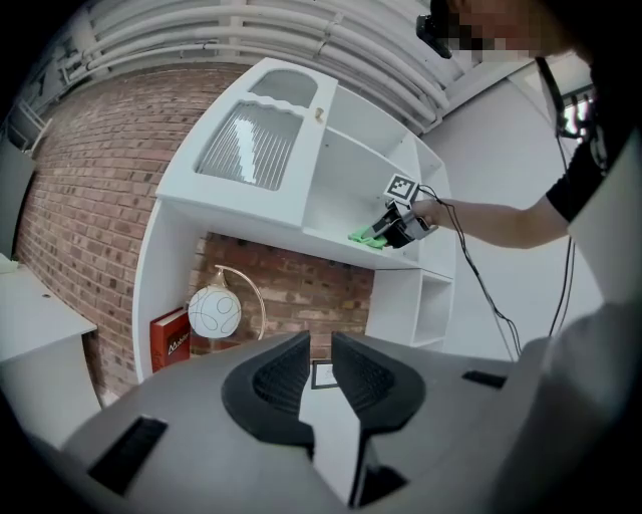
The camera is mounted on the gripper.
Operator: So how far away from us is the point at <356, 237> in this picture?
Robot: 39.0 cm.
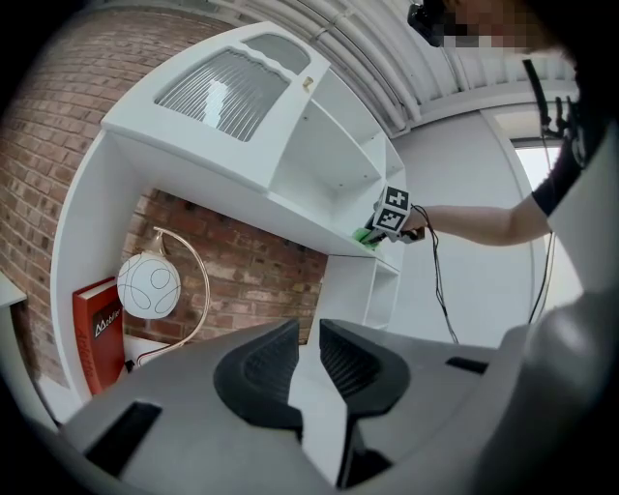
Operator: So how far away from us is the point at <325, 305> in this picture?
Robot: 57.6 cm.
